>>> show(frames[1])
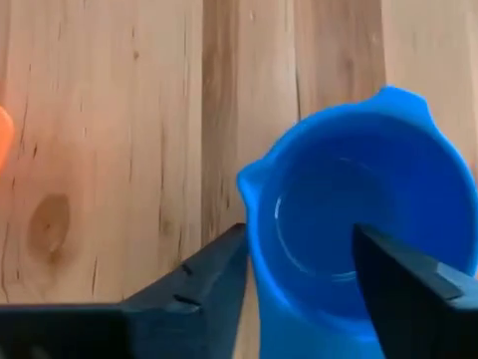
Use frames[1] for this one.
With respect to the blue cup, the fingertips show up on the left side of the frame.
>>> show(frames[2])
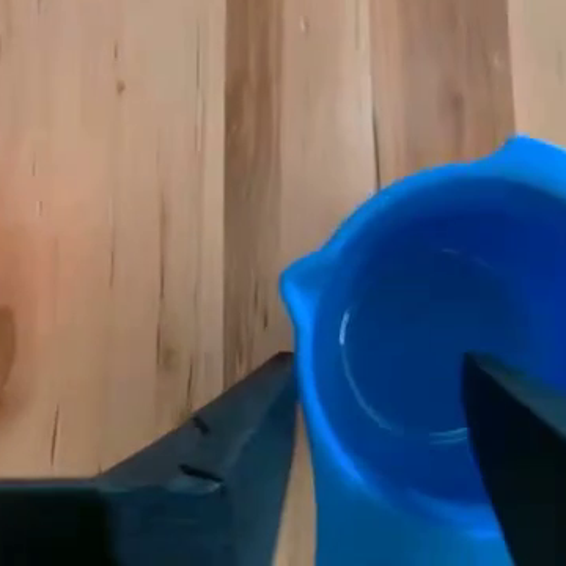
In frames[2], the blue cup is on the right.
